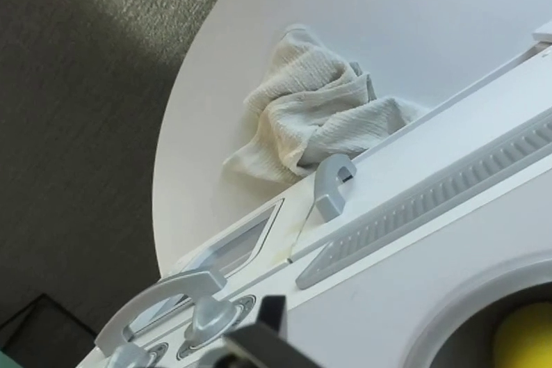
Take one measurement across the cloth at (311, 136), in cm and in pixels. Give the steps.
Actual size ≈ 16.9 cm
Opposite edges: (281, 181), (359, 66)
Size in pixels = √((359 - 281)² + (181 - 66)²) = 139 px
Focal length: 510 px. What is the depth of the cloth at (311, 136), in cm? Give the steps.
Depth = focal length · actual size / size in pixels = 510 · 16.9 / 139 = 62.0 cm
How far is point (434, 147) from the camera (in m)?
0.35
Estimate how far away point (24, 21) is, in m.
1.40
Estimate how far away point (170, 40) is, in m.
1.36
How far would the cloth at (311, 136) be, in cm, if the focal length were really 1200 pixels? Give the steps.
Depth = focal length · actual size / size in pixels = 1200 · 16.9 / 139 = 145.9 cm
